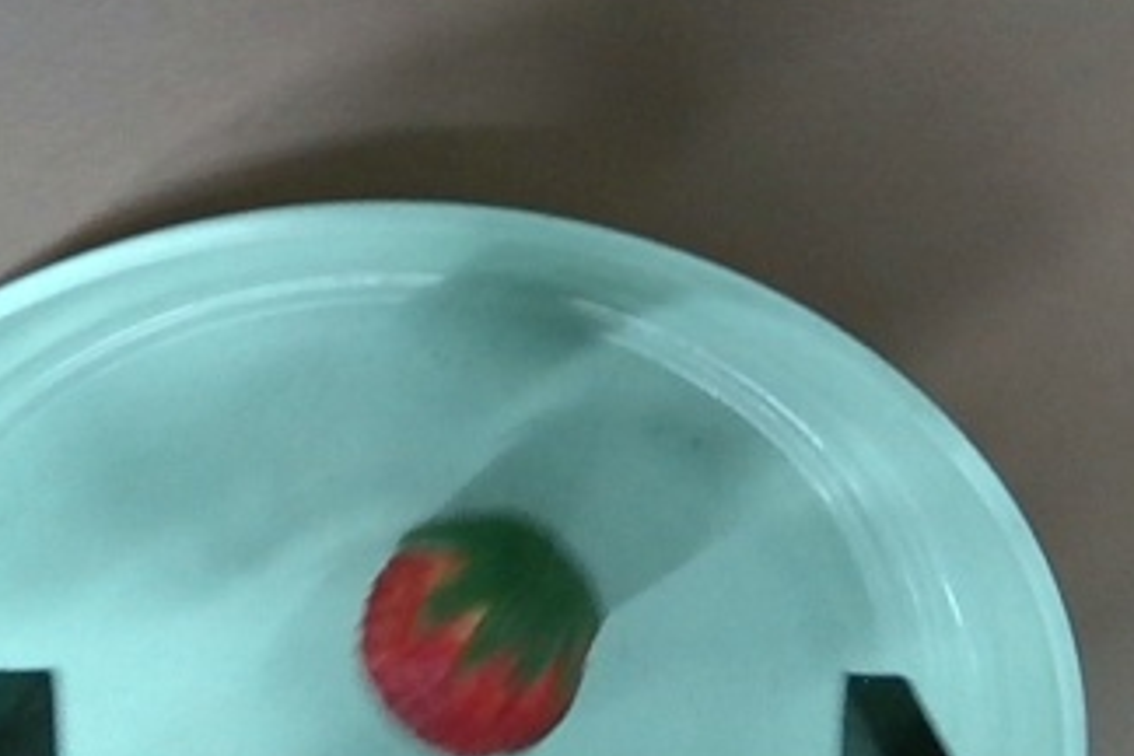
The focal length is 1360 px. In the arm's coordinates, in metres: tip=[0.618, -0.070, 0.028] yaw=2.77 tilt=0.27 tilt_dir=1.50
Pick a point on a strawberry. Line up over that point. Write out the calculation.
Strawberry: pixel (484, 617)
Spot straight below the gripper: (452, 657)
Gap right in the picture ≈ 0.005 m
Gap up in the picture ≈ 0.004 m
Picture right, in the arm's axes = (cos(yaw), sin(yaw)) = (cos(2.77), sin(2.77)) = (-0.932, 0.363)
Picture up, in the arm's axes = (-sin(yaw), cos(yaw)) = (-0.363, -0.932)
Move = gap right × picture right + gap up × picture up = 0.005 × (-0.932, 0.363) + 0.004 × (-0.363, -0.932) = (-0.006, -0.002) m
New position = tip + move = (0.618, -0.070) + (-0.006, -0.002) = (0.612, -0.072) m
Length of the move = √((-0.006)² + (-0.002)²) = 0.006 m
Lined up to begin with (within 0.02 m)? 0.006 < 0.02, so yes
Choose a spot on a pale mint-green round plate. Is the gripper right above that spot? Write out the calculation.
Pale mint-green round plate: pixel (134, 477)
Spot straight below the gripper: (452, 657)
Gap right in the picture ≈ -0.043 m
Gap up in the picture ≈ 0.013 m
Picture right, in the arm's axes = (cos(yaw), sin(yaw)) = (cos(2.77), sin(2.77)) = (-0.932, 0.363)
Picture up, in the arm's axes = (-sin(yaw), cos(yaw)) = (-0.363, -0.932)
Move = gap right × picture right + gap up × picture up = -0.043 × (-0.932, 0.363) + 0.013 × (-0.363, -0.932) = (0.035, -0.028) m
New position = tip + move = (0.618, -0.070) + (0.035, -0.028) = (0.653, -0.098) m
Length of the move = √(0.035² + (-0.028)²) = 0.045 m
Lined up (within 0.02 m)? 0.045 ≥ 0.02, so no
